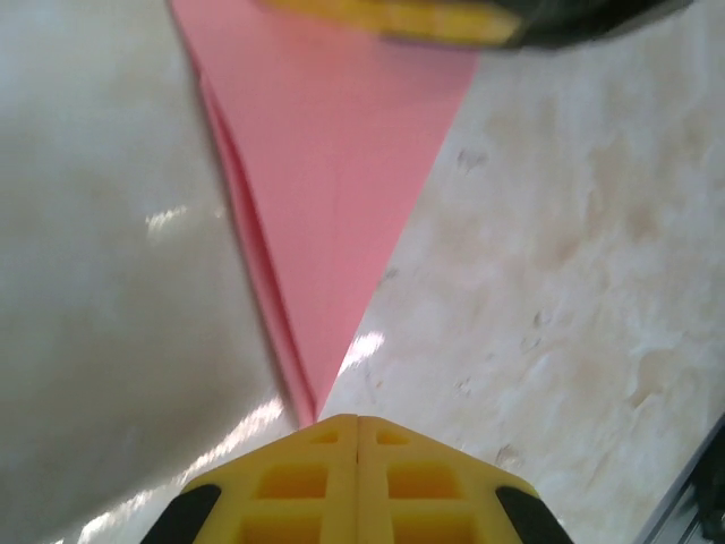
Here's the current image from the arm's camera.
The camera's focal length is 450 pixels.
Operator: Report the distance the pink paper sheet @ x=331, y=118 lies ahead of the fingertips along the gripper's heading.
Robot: About 6.0 cm.
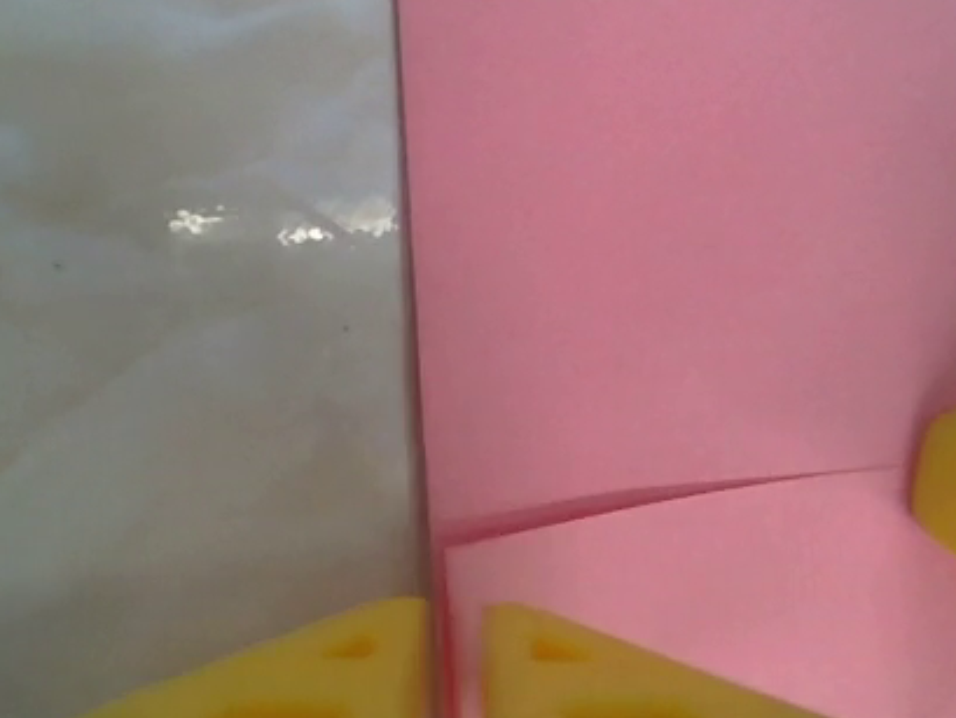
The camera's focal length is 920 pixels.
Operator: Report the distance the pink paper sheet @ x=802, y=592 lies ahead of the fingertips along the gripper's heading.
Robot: About 2.7 cm.
